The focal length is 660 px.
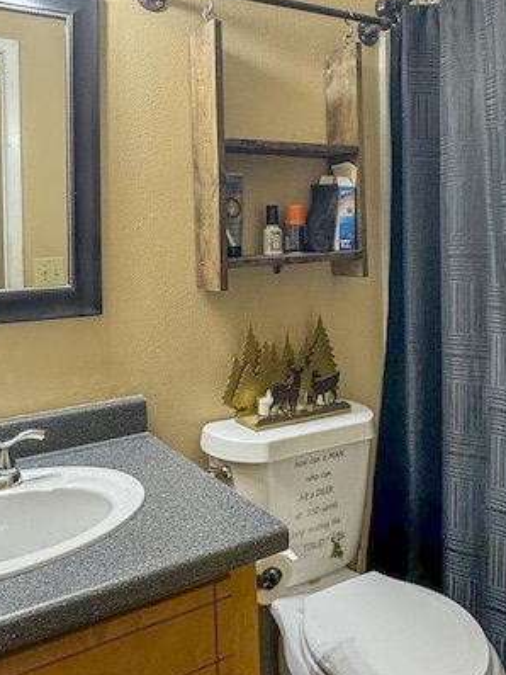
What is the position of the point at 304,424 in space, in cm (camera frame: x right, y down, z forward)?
(13, 21, 161)

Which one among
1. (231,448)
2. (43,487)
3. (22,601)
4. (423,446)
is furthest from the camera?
(423,446)

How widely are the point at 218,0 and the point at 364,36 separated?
46 cm

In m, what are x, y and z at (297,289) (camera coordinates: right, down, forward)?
(0.13, -0.13, 1.76)

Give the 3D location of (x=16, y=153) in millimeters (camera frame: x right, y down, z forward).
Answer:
(-479, -378, 1382)

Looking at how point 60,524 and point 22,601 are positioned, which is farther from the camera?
point 60,524

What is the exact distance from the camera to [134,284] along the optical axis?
1.53 m

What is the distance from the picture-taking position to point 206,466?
1.65 metres

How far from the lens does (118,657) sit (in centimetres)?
93

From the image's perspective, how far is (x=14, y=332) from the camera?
1.41 metres

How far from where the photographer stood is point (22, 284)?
1403mm

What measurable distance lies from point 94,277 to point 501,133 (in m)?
1.00

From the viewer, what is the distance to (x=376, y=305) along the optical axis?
1905 millimetres

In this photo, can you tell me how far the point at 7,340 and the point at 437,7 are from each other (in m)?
1.35

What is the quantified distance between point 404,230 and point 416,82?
1.31 ft

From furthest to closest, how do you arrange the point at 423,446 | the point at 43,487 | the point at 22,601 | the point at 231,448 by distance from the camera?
the point at 423,446 > the point at 231,448 > the point at 43,487 > the point at 22,601

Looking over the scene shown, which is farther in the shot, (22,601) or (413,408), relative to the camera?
(413,408)

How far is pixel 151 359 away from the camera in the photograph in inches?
61.7

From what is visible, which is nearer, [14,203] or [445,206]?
[14,203]

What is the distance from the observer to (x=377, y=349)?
1.92m

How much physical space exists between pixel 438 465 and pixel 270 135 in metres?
1.01

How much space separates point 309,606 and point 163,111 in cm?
117

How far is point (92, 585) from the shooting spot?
0.89 metres
